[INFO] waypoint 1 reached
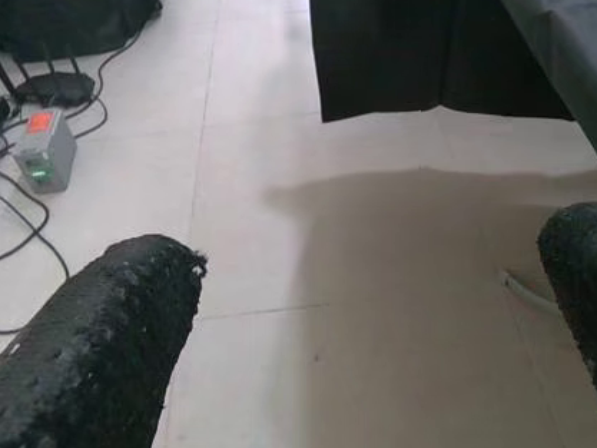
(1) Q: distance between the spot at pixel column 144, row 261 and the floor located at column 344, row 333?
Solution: roughly 894 millimetres
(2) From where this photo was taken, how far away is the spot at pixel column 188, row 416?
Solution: Around 896 millimetres.
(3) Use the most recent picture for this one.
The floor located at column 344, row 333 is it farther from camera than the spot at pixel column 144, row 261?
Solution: Yes
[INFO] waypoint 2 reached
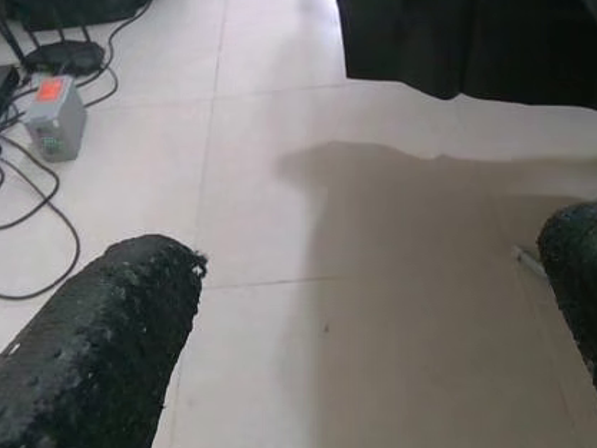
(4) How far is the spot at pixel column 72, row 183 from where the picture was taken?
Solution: It's about 1226 millimetres away.
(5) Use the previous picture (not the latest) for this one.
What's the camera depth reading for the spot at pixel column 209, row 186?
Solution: Approximately 1239 millimetres.
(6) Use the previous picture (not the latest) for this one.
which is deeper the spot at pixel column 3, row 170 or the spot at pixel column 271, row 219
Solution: The spot at pixel column 3, row 170 is the more distant one.
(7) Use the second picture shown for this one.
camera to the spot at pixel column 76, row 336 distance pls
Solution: I'd estimate 70 millimetres.
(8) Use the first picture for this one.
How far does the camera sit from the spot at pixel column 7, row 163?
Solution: Close to 1378 millimetres.
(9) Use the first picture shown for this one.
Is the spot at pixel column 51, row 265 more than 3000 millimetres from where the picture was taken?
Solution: No
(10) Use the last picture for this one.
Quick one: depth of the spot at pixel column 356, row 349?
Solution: I'd estimate 906 millimetres.
